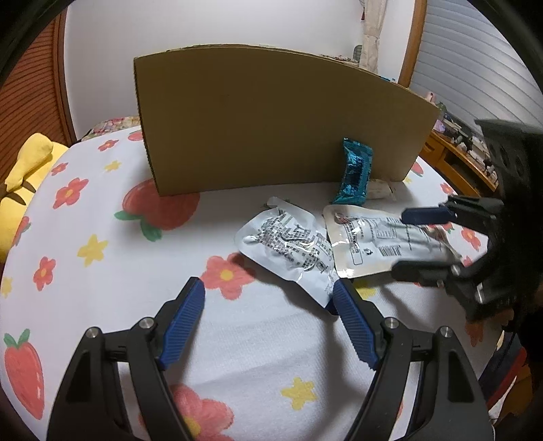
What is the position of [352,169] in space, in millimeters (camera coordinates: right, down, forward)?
(73, -50, 172)

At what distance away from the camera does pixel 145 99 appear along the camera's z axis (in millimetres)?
99

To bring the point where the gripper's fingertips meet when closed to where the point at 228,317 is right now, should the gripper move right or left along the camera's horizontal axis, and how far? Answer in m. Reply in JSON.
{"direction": "left", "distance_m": 0.024}

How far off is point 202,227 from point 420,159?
417 mm

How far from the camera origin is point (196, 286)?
0.105 m

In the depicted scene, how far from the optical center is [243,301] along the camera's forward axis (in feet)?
0.398

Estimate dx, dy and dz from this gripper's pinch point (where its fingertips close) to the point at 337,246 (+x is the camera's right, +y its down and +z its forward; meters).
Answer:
(0.048, -0.019, 0.013)

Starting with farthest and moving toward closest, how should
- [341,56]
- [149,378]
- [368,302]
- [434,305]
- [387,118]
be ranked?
[341,56] > [387,118] > [434,305] > [368,302] > [149,378]

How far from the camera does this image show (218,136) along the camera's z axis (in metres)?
0.140

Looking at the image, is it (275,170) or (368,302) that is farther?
(275,170)

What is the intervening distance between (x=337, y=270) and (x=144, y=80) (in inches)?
7.03

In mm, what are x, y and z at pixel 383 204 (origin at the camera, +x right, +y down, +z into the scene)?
(125, -23, 206)

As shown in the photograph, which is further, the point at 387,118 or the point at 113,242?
the point at 387,118

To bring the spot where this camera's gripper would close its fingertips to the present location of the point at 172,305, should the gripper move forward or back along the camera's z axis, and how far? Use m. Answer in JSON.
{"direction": "back", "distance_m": 0.046}

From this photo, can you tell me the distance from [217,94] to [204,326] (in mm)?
145

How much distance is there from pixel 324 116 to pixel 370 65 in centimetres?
209.1

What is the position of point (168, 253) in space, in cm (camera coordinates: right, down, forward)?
(-7.2, 2.0, 13.5)

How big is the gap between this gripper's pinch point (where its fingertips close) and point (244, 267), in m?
0.019

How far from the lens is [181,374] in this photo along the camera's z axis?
85mm

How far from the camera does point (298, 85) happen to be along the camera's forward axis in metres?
0.121

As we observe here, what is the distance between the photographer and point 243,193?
18.5 cm

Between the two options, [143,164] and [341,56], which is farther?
[341,56]

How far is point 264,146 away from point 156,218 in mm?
106

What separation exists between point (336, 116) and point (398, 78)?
1.993m

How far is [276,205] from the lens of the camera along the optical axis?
160mm

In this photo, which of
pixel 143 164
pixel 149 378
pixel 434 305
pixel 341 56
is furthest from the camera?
pixel 341 56

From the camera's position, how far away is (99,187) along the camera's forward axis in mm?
167
